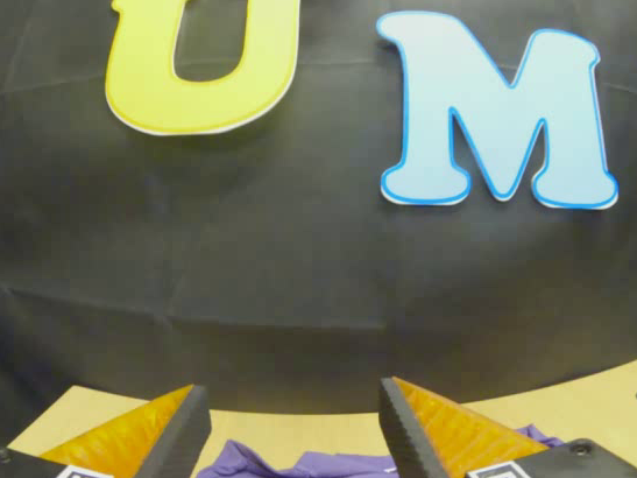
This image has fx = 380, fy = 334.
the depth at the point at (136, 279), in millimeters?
507mm
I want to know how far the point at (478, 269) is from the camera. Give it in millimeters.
498mm
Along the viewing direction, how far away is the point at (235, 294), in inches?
19.9in
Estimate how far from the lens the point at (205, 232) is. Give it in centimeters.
49.5cm
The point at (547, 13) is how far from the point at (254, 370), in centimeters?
83.8cm
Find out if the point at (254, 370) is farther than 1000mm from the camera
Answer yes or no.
no
